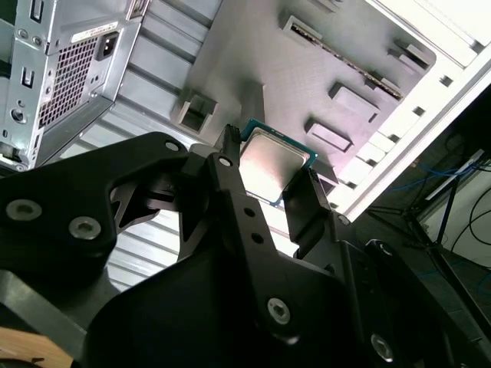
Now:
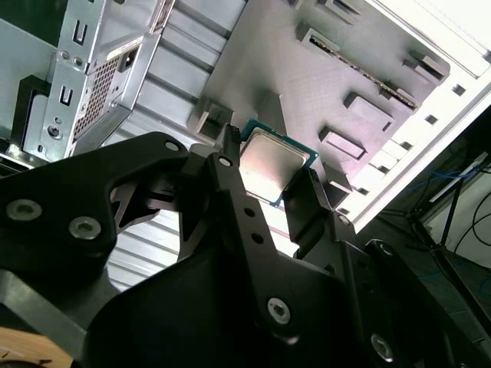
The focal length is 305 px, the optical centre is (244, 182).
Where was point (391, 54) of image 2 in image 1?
[375, 43]
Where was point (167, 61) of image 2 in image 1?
[149, 51]
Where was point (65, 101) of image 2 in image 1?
[27, 83]
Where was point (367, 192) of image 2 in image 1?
[355, 185]
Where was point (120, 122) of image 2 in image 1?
[101, 112]
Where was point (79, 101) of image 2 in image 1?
[42, 83]
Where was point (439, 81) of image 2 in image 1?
[424, 71]
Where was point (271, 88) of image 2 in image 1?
[254, 78]
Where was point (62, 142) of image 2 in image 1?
[27, 127]
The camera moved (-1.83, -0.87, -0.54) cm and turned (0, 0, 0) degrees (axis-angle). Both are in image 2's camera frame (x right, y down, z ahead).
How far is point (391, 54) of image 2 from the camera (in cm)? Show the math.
Same point in image 1: (375, 43)
Lens distortion: small
Corrected for the turn = (375, 43) rotated by (0, 0, 0) degrees = (375, 43)
Shift in x = 375 - 391 = -16 px
Pixels from centre = 375 - 244 = 131 px
Depth = (focal length × move right - pixels from centre × move ahead) / shift = (305 × (-1.83) - 131 × (-0.54)) / (-16) = (-558.15 - (-70.74)) / (-16) = -487.41 / (-16) = 30.5 cm
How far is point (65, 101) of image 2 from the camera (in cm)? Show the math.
Same point in image 1: (27, 83)
Lens distortion: small
Corrected for the turn = (27, 83) rotated by (0, 0, 0) degrees = (27, 83)
Shift in x = 27 - 65 = -38 px
Pixels from centre = 27 - 244 = -217 px
Depth = (focal length × move right - pixels from centre × move ahead) / shift = (305 × (-1.83) - (-217) × (-0.54)) / (-38) = (-558.15 - 117.18) / (-38) = -675.33 / (-38) = 17.8 cm
